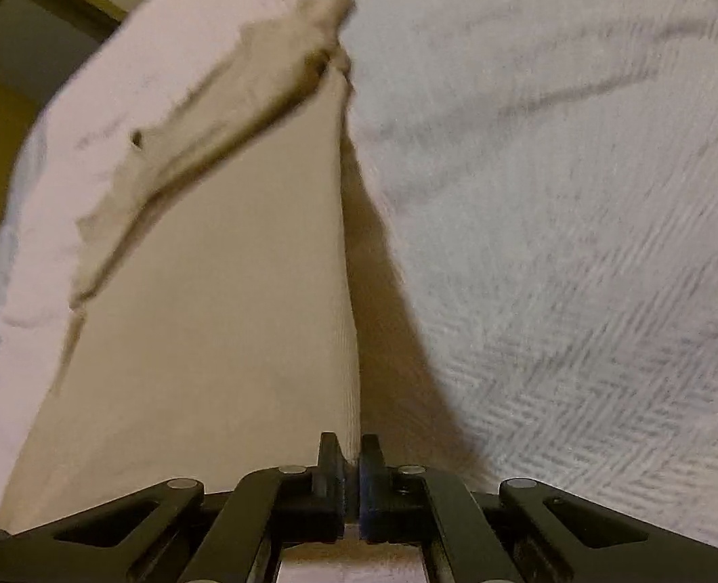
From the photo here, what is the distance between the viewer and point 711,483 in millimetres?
146

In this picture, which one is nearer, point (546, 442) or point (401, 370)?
point (546, 442)

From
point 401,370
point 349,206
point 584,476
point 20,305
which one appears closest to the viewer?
point 584,476

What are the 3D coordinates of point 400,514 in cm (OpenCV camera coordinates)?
(0.8, 4.2, 8.9)

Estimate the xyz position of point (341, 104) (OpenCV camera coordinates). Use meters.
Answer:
(-0.013, -0.138, 0.354)

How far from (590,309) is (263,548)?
6.99 inches

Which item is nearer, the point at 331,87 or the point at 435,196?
the point at 435,196

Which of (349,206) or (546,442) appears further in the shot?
(349,206)

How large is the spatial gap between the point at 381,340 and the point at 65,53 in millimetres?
2562

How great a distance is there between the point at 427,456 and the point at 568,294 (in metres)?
0.098

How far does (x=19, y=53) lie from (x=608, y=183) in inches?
106.07

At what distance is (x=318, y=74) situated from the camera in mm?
389

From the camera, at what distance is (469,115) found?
0.914ft

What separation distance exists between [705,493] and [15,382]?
87.2 centimetres

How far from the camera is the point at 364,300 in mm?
285

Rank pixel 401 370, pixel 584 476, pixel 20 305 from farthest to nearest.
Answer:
1. pixel 20 305
2. pixel 401 370
3. pixel 584 476

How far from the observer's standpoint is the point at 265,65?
0.434m

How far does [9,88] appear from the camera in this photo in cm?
197.2

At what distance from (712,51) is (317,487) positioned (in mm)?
274

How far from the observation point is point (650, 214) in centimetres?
19.6

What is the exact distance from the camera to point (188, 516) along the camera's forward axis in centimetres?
7.8

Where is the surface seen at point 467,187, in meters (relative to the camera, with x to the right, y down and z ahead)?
(0.058, -0.056, 0.263)

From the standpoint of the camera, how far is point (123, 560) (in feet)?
0.190
